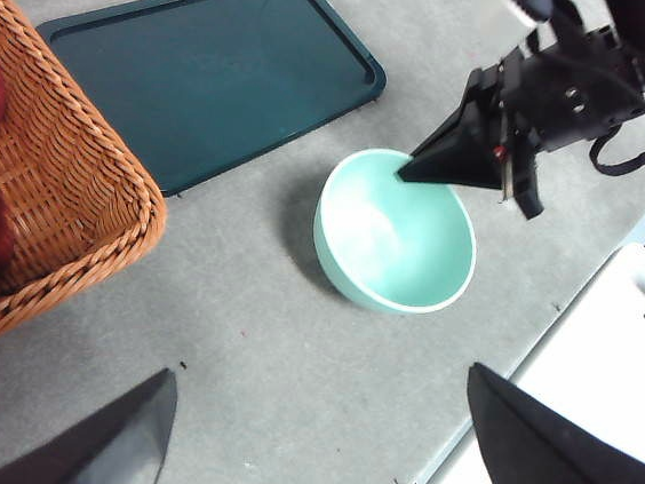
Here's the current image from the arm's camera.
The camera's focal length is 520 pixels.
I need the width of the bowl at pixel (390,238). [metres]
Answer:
0.120
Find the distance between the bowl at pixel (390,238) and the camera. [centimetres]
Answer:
41.8
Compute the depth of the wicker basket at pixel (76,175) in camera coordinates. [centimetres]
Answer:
31.9
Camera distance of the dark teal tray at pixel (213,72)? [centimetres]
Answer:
42.8
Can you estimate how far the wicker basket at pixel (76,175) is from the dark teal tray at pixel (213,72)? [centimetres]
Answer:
16.1
